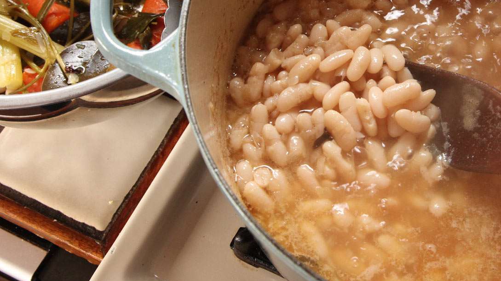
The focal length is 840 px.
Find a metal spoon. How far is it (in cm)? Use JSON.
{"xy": [77, 65], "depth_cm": 59.7}
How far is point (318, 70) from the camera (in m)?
0.547
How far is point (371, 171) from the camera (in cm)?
52.0
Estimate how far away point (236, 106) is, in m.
0.549
